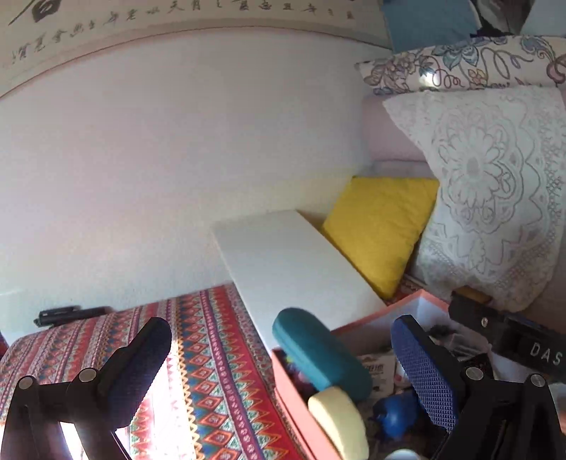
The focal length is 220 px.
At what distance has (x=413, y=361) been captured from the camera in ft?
0.25

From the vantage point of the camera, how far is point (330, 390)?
0.534 feet

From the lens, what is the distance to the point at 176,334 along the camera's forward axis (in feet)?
1.55

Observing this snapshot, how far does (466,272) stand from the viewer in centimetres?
41.4

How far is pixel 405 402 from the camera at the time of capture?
0.15 metres

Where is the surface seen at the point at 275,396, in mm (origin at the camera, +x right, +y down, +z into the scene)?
(-9, 273, 305)

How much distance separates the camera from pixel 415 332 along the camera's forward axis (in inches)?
3.27

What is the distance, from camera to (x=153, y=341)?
0.08 m

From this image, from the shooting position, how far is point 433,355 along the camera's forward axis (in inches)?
2.64

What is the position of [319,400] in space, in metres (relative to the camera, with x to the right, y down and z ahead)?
(0.035, 0.147, 0.156)
